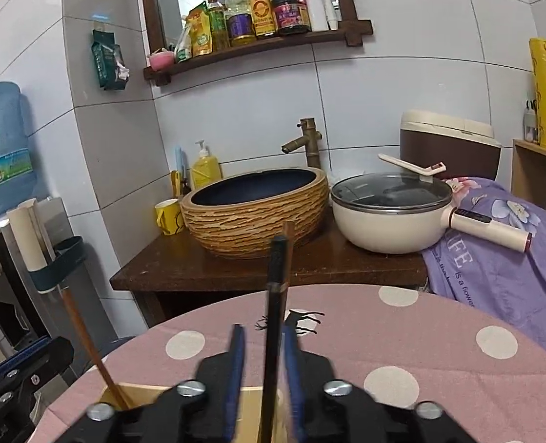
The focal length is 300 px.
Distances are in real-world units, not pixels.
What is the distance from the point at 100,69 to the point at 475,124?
3.471ft

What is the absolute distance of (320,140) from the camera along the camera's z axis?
3.120 ft

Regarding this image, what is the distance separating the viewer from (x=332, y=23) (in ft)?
2.416

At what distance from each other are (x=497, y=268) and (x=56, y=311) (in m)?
1.103

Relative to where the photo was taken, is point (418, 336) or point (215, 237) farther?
point (215, 237)

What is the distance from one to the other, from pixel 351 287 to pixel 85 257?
706mm

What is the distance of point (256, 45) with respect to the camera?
784 mm

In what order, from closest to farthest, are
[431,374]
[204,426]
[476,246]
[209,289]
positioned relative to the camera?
[204,426] < [431,374] < [476,246] < [209,289]

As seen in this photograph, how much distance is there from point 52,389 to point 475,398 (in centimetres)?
114.6

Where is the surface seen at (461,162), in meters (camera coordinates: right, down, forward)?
(0.480, -0.165, 0.650)

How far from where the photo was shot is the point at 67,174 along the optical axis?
2.320 ft

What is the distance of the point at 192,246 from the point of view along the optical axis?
833 millimetres

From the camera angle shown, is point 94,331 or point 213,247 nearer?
point 213,247

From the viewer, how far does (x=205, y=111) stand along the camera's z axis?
3.218ft

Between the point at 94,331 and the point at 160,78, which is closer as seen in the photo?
the point at 94,331

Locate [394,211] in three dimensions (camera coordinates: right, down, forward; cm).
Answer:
(22.7, -2.3, 53.1)

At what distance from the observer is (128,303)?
0.839 m

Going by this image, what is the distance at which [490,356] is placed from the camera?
0.297 meters

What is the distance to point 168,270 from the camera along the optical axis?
71.7 centimetres

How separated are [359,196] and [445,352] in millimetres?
373

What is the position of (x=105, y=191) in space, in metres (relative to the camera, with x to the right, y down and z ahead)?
(-0.470, -0.095, 0.753)

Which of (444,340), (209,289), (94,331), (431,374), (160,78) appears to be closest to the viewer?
(431,374)

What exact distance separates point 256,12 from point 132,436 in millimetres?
983
